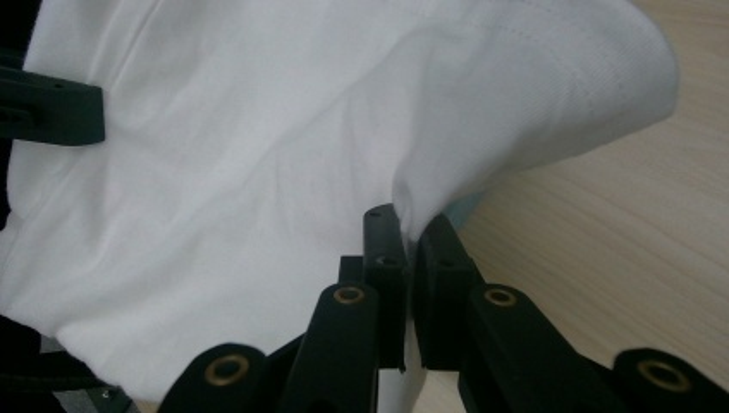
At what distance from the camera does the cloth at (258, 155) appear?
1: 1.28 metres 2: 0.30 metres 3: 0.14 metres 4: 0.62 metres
3
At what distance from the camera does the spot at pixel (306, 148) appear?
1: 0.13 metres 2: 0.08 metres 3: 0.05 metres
1
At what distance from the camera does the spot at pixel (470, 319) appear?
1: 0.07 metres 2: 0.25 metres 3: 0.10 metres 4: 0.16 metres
1
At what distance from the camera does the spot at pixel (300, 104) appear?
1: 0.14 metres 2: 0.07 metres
1
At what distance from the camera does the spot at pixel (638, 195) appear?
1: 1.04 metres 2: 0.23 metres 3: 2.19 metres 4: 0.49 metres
2
